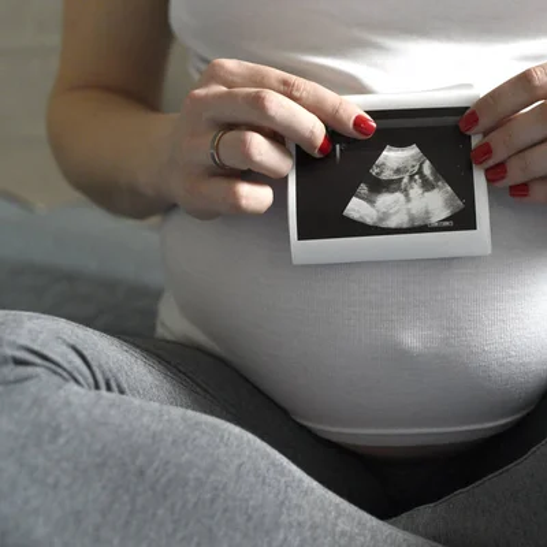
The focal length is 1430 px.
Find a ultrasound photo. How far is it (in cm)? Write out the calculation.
Position in the image: (390, 179)
Endpoints: (296, 205), (469, 157)
Size in the image = sqrt((469 - 296)^2 + (205 - 157)^2) = 180 px
Physical size ≈ 9.8 cm
Depth = focal length * physical size / size in the image = 1430 * 9.8 / 180 = 77.9 cm
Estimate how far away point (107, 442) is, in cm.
67.2
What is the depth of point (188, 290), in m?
0.837
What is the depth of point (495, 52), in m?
0.839
